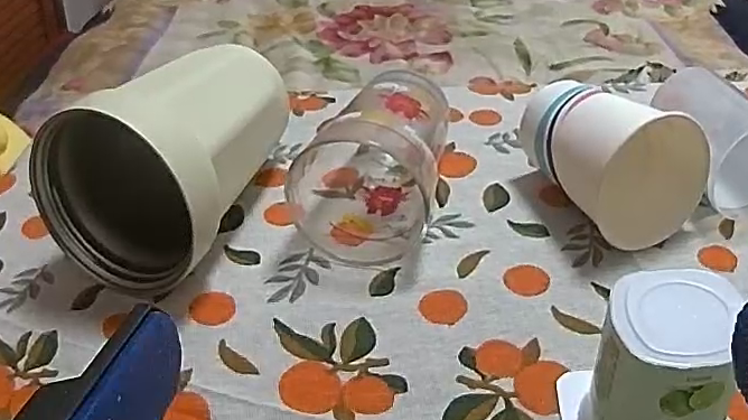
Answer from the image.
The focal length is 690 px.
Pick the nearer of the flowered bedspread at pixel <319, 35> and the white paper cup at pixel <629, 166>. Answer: The white paper cup
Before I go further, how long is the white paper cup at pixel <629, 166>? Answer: Approx. 3.9 in
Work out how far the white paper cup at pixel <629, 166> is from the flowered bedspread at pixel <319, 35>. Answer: Approx. 42.3 in
